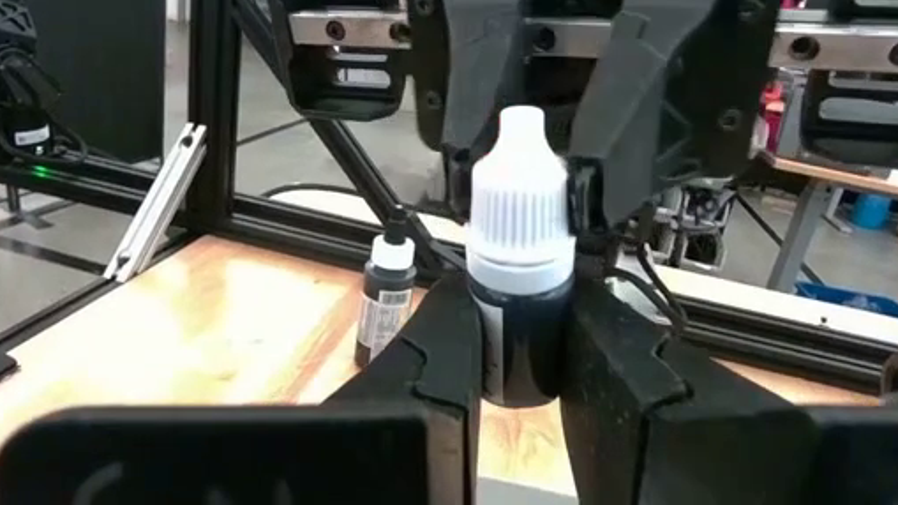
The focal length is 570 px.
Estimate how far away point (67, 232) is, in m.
2.13
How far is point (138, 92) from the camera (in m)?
2.81
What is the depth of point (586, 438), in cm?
7.9
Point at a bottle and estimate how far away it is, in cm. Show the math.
Position in the image: (390, 272)
Endpoints: (364, 285), (411, 290)
Apparent size = sqrt((411 - 364)^2 + (290 - 285)^2) = 47 px
Real size: about 3.2 cm
Depth = focal length * real size / apparent size = 570 * 3.2 / 47 = 38.8 cm
